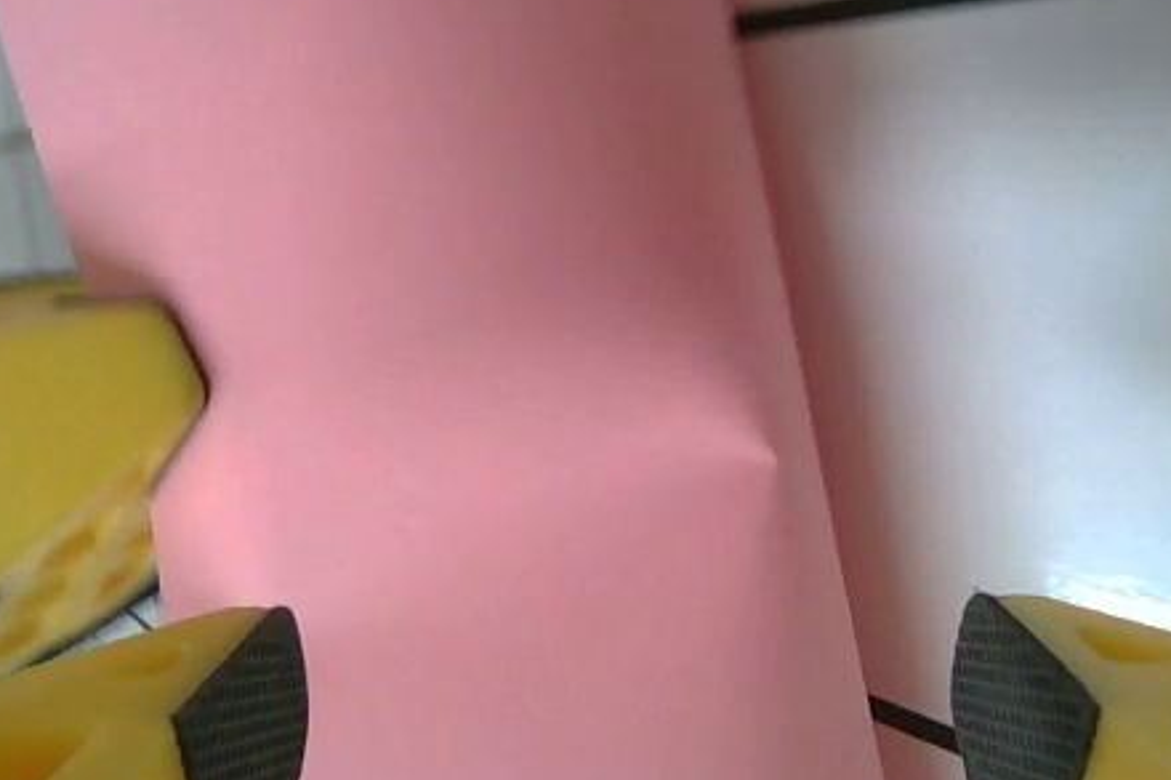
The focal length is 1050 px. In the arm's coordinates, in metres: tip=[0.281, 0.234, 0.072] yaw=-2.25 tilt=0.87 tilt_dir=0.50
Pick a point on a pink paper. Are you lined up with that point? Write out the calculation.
Pink paper: at (379, 81)
Going straight down, the gripper lands at: (990, 473)
Error right in the picture ≈ -0.052 m
Error up in the picture ≈ 0.052 m
Picture right, in the arm's axes = (cos(yaw), sin(yaw)) = (cos(-2.25), sin(-2.25)) = (-0.628, -0.778)
Picture up, in the arm's axes = (-sin(yaw), cos(yaw)) = (0.778, -0.628)
Move = error right × picture right + error up × picture up = -0.052 × (-0.628, -0.778) + 0.052 × (0.778, -0.628) = (0.073, 0.008) m
Target = tip + move = (0.281, 0.234) + (0.073, 0.008) = (0.354, 0.242) m
Distance to move = √(0.073² + 0.008²) = 0.073 m
Lined up (within 0.02 m)? 0.073 ≥ 0.02, so no
